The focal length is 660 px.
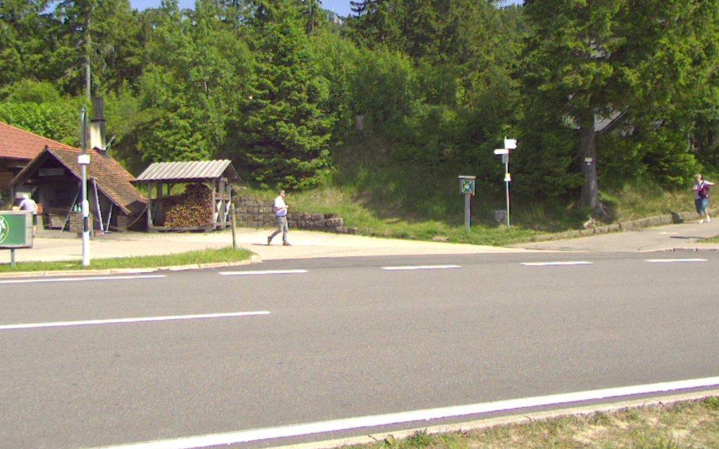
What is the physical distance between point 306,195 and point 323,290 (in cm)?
2035

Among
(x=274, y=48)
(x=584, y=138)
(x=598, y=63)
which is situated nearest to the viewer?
(x=598, y=63)

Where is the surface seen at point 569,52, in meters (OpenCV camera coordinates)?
(7.15, -5.71, 23.21)

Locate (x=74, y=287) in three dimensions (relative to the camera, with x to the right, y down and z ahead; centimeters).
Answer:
(-370, 80, 830)

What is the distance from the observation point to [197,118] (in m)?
31.1

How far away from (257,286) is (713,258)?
9596 mm

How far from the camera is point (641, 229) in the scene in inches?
904

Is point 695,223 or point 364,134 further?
point 364,134

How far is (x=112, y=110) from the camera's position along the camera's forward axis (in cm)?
3705

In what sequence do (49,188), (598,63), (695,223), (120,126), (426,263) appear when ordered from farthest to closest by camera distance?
(120,126), (49,188), (695,223), (598,63), (426,263)

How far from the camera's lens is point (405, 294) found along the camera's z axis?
8456 millimetres

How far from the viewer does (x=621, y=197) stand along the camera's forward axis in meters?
26.1

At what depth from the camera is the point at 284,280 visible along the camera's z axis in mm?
9306

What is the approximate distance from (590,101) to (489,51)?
145 ft

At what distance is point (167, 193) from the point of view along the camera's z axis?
28.8 m

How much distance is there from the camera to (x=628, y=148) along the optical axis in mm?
25148

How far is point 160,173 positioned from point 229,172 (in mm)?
3236

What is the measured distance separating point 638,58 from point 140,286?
1868 centimetres

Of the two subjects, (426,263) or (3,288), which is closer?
(3,288)

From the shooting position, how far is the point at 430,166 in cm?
2895

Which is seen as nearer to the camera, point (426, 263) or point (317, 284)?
point (317, 284)

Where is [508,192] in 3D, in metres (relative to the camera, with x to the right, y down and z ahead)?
(5.66, -1.22, 26.08)

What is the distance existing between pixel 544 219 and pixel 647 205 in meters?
4.36
